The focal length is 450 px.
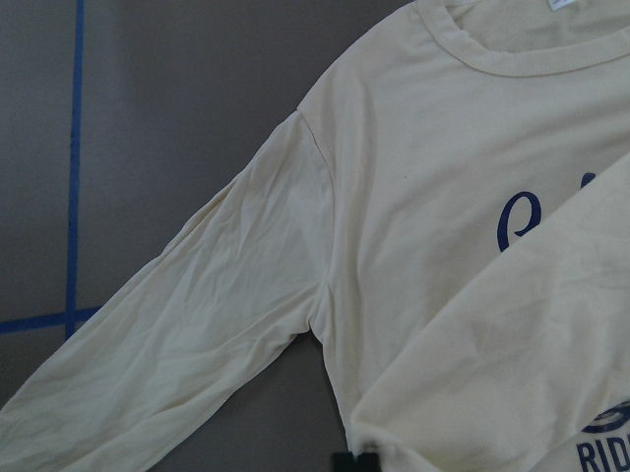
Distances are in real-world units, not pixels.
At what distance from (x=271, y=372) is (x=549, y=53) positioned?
28.4cm

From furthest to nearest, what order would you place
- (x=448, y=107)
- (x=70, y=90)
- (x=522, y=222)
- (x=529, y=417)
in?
(x=70, y=90), (x=448, y=107), (x=522, y=222), (x=529, y=417)

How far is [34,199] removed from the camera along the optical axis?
408mm

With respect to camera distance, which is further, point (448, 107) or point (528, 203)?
point (448, 107)

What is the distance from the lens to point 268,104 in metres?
0.360

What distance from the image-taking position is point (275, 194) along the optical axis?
33.9 cm

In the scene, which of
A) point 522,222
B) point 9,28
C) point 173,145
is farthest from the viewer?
point 9,28

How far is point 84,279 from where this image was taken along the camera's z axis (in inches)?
14.70

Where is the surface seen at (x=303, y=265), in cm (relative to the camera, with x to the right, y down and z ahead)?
(-0.9, 2.2, 31.9)

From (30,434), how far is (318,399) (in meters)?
0.228

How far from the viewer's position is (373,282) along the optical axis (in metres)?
0.297

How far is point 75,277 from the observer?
1.235 ft

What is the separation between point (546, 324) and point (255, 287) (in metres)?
0.187

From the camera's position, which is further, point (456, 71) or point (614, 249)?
point (456, 71)

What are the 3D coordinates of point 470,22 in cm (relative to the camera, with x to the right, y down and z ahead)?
(11.0, -15.2, 32.5)

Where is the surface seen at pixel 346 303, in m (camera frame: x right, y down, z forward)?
(0.020, 0.045, 0.296)

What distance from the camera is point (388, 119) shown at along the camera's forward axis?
323 millimetres

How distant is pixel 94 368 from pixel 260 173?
0.195 meters

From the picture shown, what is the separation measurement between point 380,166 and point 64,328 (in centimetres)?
28.2

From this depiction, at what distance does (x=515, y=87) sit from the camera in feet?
0.994

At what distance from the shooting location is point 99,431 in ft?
1.090

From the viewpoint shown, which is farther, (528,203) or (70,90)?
(70,90)
